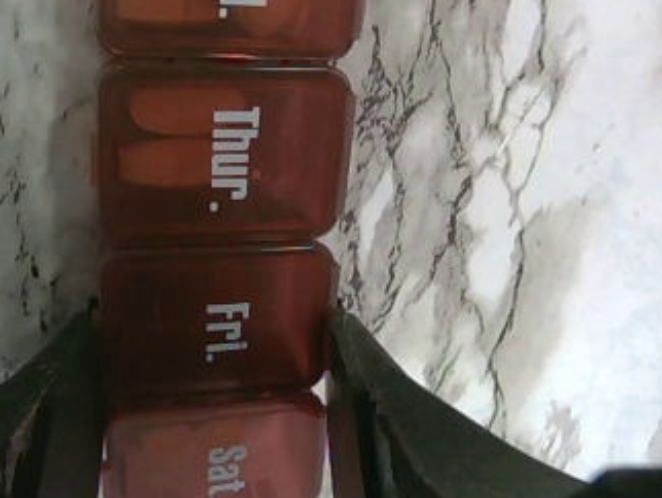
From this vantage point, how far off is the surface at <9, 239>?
Around 13.6 cm
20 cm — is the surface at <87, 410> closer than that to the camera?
Yes
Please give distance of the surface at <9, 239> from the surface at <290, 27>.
Around 6.2 cm
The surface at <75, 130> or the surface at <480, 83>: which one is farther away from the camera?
The surface at <480, 83>
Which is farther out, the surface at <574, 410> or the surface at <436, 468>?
The surface at <574, 410>
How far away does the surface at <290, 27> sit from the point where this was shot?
Around 11.7 cm
